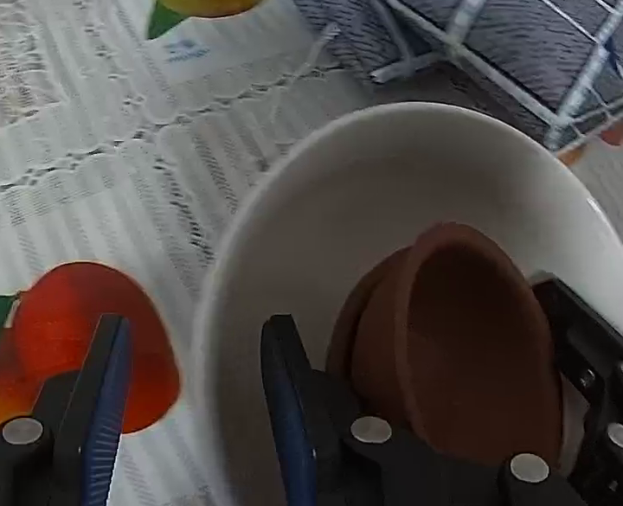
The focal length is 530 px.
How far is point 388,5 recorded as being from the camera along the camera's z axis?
0.175 meters

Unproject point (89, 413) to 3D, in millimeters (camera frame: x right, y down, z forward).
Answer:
(-36, 28, 81)

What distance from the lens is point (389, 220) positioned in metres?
0.137

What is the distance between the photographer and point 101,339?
10.4 cm

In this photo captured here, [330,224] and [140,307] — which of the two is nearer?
[330,224]

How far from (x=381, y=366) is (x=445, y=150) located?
5.8cm

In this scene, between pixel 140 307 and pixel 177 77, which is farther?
pixel 177 77

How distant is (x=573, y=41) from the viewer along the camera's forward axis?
14.1 cm

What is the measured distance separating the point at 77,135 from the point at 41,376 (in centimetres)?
7.8

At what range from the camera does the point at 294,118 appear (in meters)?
0.181

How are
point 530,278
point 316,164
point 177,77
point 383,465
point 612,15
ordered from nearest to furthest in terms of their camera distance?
1. point 383,465
2. point 316,164
3. point 530,278
4. point 177,77
5. point 612,15

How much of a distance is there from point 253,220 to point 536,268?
8.8cm

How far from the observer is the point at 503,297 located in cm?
13.6

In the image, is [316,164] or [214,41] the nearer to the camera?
[316,164]

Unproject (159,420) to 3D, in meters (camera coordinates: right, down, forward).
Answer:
(-0.040, 0.048, 0.140)

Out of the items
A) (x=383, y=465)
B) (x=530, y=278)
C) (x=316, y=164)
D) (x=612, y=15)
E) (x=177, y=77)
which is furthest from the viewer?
(x=612, y=15)

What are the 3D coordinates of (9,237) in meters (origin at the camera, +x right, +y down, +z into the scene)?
(-0.090, -0.003, 0.141)

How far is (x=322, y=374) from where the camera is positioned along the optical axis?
0.097m

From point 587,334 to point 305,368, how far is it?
8.2 cm

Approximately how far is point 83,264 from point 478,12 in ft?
0.465

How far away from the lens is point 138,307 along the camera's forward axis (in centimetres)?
14.7

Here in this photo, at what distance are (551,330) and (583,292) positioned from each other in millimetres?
14

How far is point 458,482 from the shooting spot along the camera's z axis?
0.263ft
